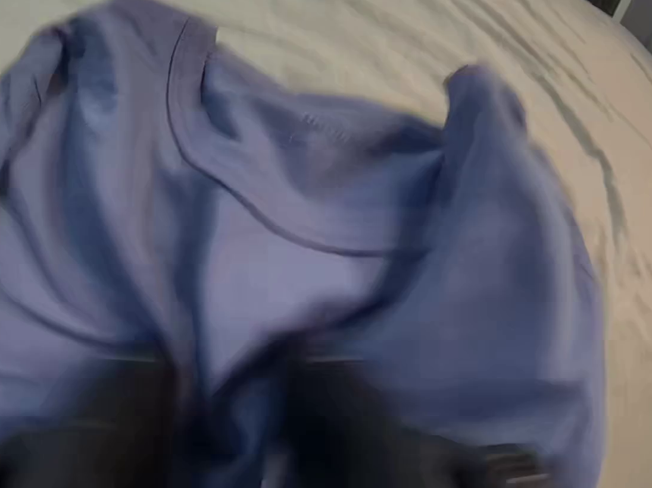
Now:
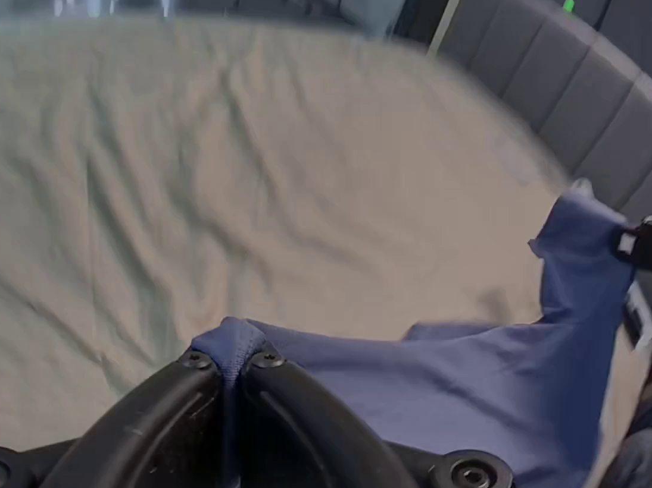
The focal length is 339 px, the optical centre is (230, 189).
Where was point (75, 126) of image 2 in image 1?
out of view
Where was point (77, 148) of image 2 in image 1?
[404, 1]
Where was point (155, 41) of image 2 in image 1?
out of view
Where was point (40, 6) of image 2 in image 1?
out of view
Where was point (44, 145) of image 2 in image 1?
out of view
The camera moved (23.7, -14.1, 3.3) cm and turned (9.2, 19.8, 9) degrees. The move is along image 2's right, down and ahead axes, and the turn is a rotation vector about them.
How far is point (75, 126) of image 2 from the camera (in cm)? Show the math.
Same point in image 1: out of view, so can't triangulate
Depth ≈ 42.1 cm
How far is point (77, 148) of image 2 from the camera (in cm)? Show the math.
Same point in image 1: (404, 1)
Lens distortion: too large to triangulate
Depth ≈ 39.1 cm
